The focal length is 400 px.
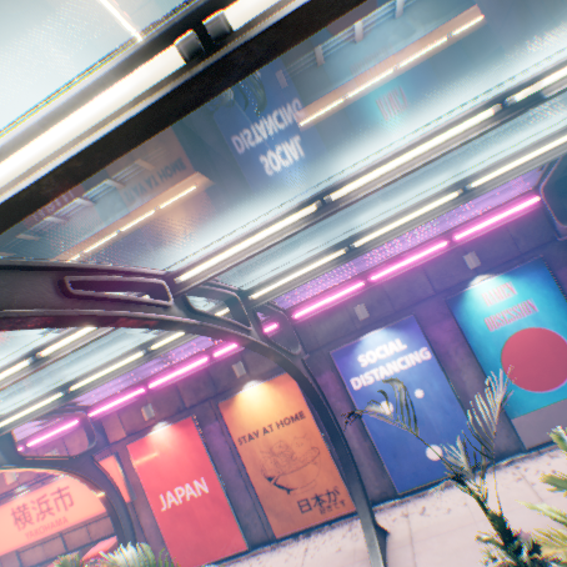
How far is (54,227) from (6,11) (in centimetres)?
1342

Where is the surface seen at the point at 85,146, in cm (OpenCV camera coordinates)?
(-84, -58, 167)

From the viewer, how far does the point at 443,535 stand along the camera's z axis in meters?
9.23

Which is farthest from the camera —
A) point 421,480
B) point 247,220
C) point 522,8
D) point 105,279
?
point 247,220

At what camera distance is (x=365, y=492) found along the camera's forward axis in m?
10.2

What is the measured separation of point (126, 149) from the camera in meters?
1.81

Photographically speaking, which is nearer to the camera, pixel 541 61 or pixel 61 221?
pixel 541 61

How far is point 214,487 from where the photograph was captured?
12544 mm

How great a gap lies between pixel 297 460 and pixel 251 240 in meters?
8.91

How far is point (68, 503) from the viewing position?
1354cm

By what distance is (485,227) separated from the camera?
10.2 metres

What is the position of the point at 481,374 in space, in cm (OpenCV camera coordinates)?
(539, 247, 1105)

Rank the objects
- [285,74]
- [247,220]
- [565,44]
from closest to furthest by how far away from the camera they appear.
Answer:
1. [565,44]
2. [285,74]
3. [247,220]

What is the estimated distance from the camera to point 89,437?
40.8 ft

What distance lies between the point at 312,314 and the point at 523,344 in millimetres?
5596

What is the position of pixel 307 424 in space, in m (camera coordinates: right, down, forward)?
(0.71, 4.16, 11.92)

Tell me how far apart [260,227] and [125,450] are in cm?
1140

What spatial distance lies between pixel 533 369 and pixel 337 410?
5.33 meters

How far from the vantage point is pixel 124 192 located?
61.9ft

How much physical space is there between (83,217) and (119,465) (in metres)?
11.9

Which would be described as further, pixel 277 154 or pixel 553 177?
pixel 277 154

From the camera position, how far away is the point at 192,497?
500 inches

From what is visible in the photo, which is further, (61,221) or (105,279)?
(61,221)
